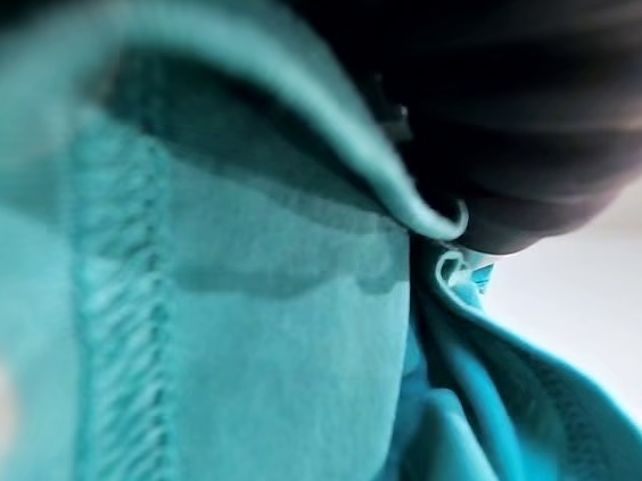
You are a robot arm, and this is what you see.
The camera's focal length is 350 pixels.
Q1. Along the viewing direction, how far away is the surface at (618, 187), in centimeters? Number only.
A1. 7

Q2. the depth at the surface at (150, 296), in centimeters? Number only.
A2. 7

Q3. How much distance separates the camera from the surface at (138, 328), in centimeters? Number only.
A3. 7

